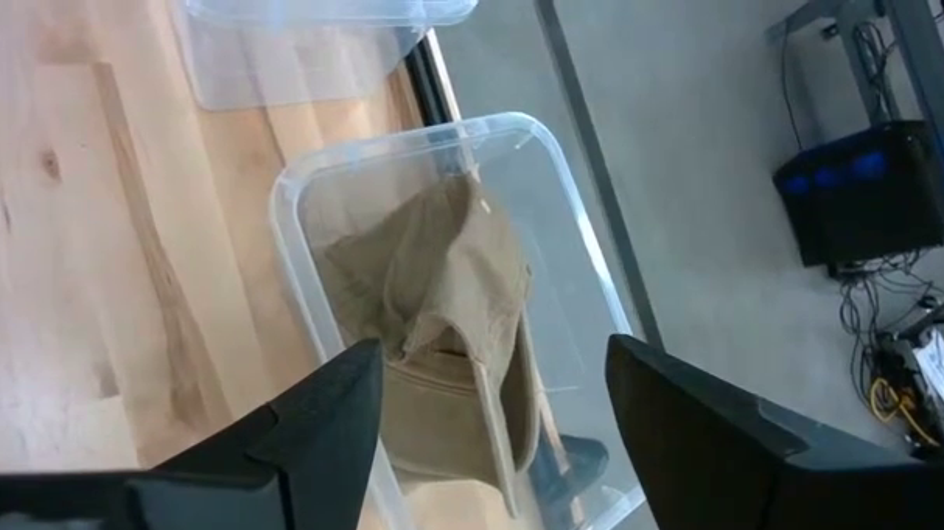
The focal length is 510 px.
Give the horizontal offset in the image from the fingertips to the tan hat. Reply in plain English.
Estimate: 0.016 metres to the left.
How far does the hand need to go straight ahead to be even with the tan hat? Reply in plain English.
About 0.184 metres.
